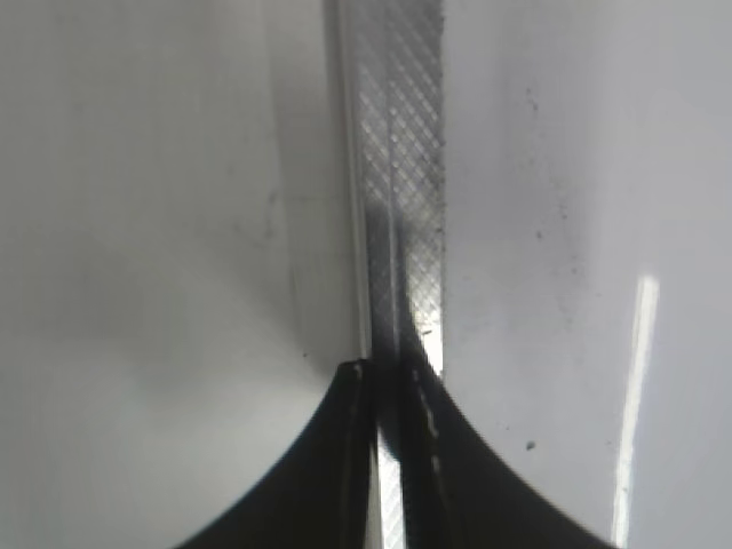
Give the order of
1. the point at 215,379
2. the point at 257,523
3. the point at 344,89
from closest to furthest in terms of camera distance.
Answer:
the point at 257,523 < the point at 344,89 < the point at 215,379

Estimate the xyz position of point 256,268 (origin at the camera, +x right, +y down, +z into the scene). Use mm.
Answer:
(-21, 2, 108)

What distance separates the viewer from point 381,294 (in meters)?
0.108

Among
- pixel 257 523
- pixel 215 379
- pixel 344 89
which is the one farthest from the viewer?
pixel 215 379

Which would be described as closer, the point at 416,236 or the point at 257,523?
the point at 257,523

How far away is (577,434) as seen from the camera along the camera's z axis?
0.132 metres

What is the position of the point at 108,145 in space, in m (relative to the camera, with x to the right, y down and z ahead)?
(-0.045, -0.019, 0.099)

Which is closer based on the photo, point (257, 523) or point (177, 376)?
point (257, 523)

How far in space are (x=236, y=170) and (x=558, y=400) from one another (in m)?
0.086

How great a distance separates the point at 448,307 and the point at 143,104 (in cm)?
6.8

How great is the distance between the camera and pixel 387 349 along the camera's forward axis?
0.111m

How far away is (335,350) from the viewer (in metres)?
0.118

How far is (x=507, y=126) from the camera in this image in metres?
0.104

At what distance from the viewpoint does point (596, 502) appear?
0.462ft

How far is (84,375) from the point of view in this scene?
111mm

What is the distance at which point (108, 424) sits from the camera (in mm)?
115

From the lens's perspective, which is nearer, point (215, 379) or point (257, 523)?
point (257, 523)

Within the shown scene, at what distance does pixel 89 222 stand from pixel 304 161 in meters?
0.040

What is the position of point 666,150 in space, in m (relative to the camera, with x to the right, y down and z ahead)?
(0.060, -0.021, 0.113)

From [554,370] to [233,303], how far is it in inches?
2.77

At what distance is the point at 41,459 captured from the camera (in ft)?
0.378

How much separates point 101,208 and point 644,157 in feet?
0.341

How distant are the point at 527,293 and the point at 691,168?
0.042 m
